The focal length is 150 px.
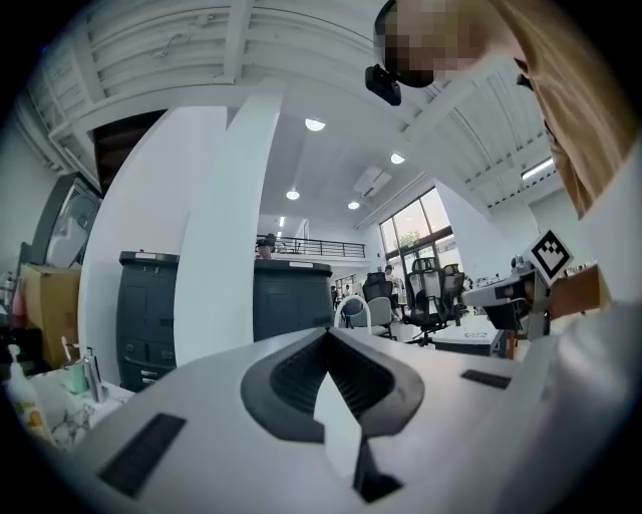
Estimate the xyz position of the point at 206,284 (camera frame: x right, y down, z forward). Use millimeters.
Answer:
(-331, 83, 362)

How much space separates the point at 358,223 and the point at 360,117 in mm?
5976

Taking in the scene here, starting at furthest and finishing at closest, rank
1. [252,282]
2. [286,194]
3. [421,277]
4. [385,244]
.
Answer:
1. [385,244]
2. [286,194]
3. [421,277]
4. [252,282]

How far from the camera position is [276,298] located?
711 millimetres

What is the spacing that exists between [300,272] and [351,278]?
236.86 inches

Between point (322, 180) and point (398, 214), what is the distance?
3376 mm

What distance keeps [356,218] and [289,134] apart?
14.849ft

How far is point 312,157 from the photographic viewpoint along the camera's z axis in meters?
4.235

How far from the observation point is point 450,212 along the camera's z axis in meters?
3.669

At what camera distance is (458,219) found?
3.456 m

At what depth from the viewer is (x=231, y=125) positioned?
53.5cm

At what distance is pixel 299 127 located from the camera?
3.369 metres

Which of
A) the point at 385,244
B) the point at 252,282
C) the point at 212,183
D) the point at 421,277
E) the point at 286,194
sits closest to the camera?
the point at 212,183

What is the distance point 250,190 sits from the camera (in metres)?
0.501

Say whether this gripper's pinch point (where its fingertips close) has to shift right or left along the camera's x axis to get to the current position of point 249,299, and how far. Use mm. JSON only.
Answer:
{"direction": "left", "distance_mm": 290}

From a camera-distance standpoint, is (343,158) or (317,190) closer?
(343,158)

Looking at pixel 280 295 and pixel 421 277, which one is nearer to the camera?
pixel 280 295

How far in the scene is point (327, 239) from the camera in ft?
21.316

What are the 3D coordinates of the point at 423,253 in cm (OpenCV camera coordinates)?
(357.2, -5.6, 484.2)

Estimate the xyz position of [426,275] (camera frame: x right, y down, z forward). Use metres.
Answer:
(1.238, 0.247, 1.609)

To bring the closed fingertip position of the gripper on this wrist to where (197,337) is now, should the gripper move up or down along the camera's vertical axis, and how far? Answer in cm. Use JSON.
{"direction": "down", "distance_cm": 17.1}

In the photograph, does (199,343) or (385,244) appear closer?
(199,343)

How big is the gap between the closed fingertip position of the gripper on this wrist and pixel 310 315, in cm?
72.2

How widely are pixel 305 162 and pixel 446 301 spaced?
5018mm

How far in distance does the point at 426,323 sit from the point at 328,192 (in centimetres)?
528.5

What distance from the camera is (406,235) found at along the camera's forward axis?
17.916ft

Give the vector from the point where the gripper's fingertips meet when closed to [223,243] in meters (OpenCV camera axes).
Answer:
(-0.314, -0.089, 0.304)
